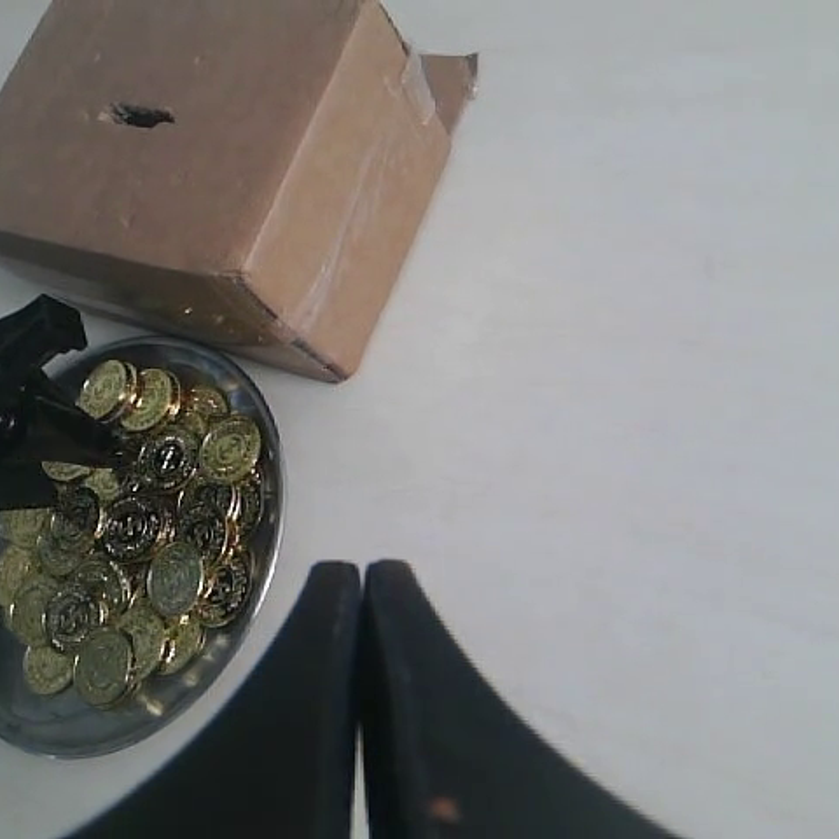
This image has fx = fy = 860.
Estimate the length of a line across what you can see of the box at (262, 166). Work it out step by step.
Physical size ~ 21.8 cm
Edge pixels: (15, 65), (416, 230)
Size in the image = sqrt((416 - 15)**2 + (230 - 65)**2) = 434 px
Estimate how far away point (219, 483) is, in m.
0.41
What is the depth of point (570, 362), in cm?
37.4
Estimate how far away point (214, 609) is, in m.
0.39
